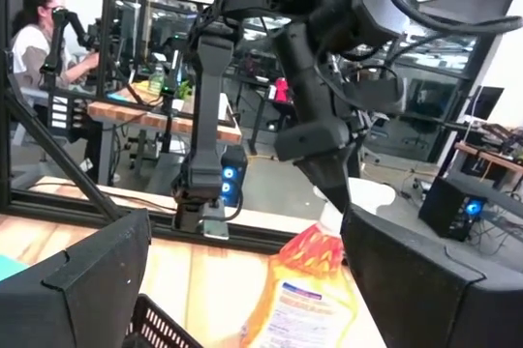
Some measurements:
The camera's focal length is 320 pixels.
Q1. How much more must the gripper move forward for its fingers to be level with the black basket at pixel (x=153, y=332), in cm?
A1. 20.0

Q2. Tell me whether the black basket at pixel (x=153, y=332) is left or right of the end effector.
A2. left

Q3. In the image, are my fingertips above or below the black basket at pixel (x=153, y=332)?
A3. above

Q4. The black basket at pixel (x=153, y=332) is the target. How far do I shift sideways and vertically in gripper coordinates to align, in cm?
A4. 9.6 left, 26.9 down

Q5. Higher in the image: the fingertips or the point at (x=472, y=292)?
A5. the fingertips

